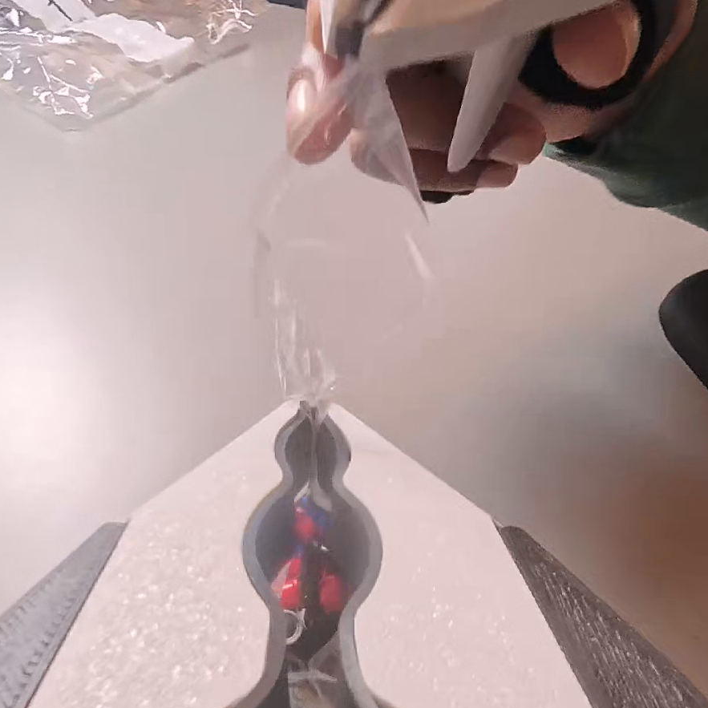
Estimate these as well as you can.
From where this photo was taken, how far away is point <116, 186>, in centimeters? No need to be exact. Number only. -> 36
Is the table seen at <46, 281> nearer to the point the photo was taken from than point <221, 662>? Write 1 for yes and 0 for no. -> 0
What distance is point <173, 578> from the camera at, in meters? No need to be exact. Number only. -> 0.08
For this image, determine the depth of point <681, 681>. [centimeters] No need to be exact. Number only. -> 7
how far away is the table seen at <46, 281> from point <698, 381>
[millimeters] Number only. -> 308
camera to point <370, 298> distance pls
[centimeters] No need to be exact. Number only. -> 22
